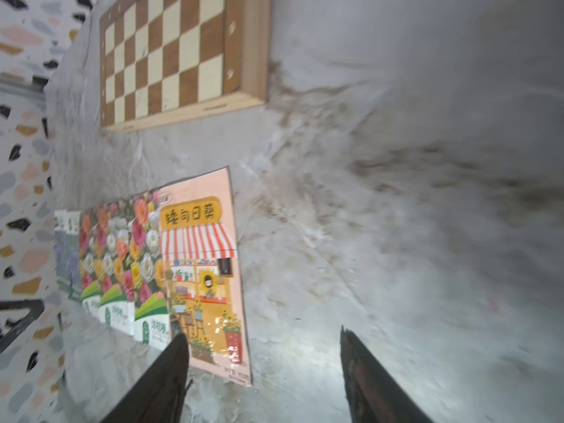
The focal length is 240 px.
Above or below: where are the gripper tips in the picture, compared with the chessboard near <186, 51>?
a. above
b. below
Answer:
b. below
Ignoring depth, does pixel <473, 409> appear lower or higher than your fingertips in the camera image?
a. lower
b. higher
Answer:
a. lower
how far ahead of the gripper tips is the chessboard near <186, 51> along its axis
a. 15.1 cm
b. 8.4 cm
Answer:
a. 15.1 cm
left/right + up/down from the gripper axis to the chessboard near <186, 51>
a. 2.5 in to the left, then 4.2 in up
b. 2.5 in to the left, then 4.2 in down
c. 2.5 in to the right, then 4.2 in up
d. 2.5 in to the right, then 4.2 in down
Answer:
a. 2.5 in to the left, then 4.2 in up
